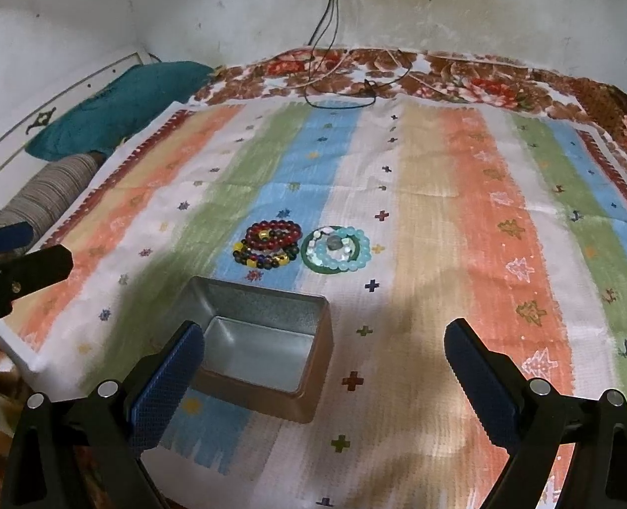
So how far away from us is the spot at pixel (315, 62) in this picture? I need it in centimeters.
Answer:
90.0 centimeters
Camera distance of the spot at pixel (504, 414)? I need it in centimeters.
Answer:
6.3 centimeters
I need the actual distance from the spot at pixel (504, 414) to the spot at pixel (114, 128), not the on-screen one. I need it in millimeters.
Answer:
982 millimeters
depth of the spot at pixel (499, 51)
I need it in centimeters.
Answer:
71.2 centimeters
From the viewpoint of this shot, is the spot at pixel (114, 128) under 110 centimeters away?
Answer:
yep
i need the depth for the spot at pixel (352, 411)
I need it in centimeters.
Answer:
23.3 centimeters
